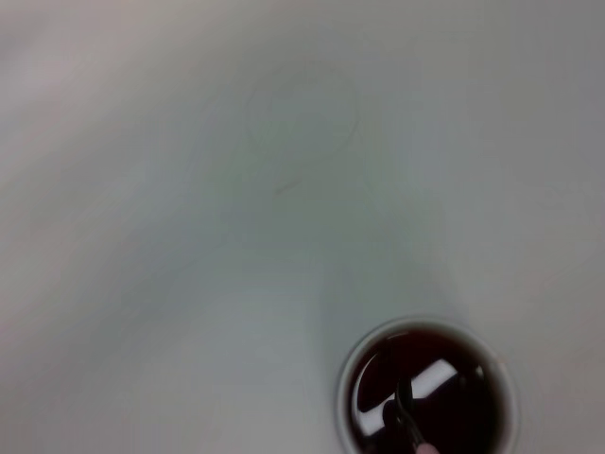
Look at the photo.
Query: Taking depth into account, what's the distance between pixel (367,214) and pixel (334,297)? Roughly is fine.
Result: 59 mm
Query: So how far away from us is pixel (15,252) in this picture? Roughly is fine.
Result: 400 mm
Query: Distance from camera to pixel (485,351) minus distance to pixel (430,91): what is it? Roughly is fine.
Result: -59 mm
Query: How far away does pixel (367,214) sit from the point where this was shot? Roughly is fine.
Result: 374 mm
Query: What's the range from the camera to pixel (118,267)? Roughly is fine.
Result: 387 mm
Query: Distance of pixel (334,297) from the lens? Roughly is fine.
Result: 361 mm
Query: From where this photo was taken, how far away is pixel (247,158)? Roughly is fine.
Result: 398 mm
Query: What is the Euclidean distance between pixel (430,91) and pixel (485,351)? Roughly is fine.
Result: 177 mm
